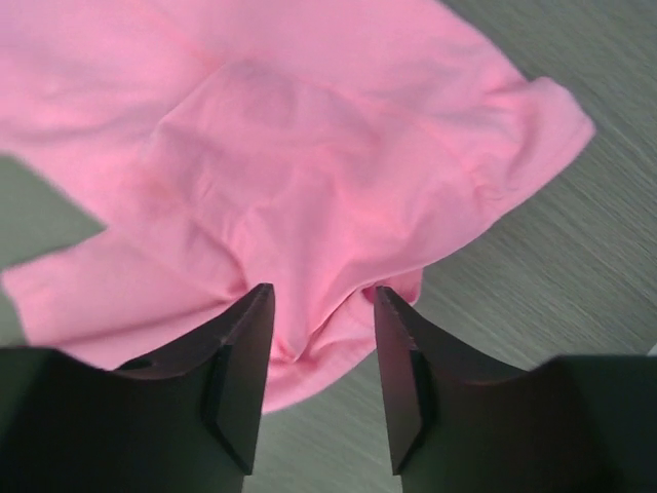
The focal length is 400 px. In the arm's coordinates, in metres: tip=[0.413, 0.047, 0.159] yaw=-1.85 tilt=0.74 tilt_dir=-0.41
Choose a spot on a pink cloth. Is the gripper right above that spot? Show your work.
Pink cloth: pixel (313, 148)
Where the gripper would land: (302, 243)
Error right in the picture ≈ 0.007 m
Error up in the picture ≈ 0.066 m
Picture right, in the arm's axes = (cos(yaw), sin(yaw)) = (cos(-1.85), sin(-1.85)) = (-0.276, -0.961)
Picture up, in the arm's axes = (-sin(yaw), cos(yaw)) = (0.961, -0.276)
Move = error right × picture right + error up × picture up = 0.007 × (-0.276, -0.961) + 0.066 × (0.961, -0.276) = (0.061, -0.025) m
Goal = tip + move = (0.413, 0.047) + (0.061, -0.025) = (0.474, 0.022) m
Length of the move = √(0.061² + (-0.025)²) = 0.066 m
Lined up (within 0.02 m)? 0.066 ≥ 0.02, so no
